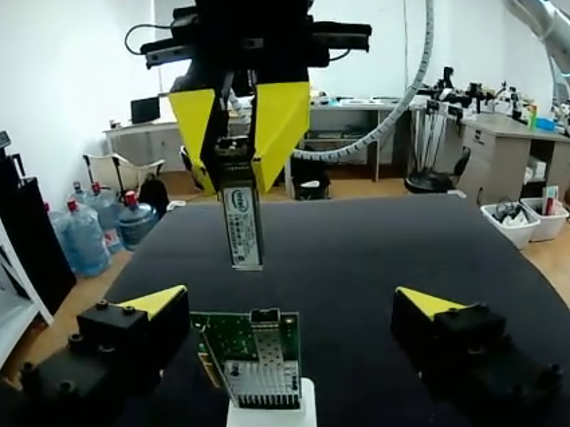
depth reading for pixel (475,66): 2.22 m.
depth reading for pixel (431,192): 1.45 m.
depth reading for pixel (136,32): 2.32 m.
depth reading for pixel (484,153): 1.50 m.
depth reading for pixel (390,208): 0.56 m.
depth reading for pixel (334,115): 2.62 m.
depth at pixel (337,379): 0.25 m.
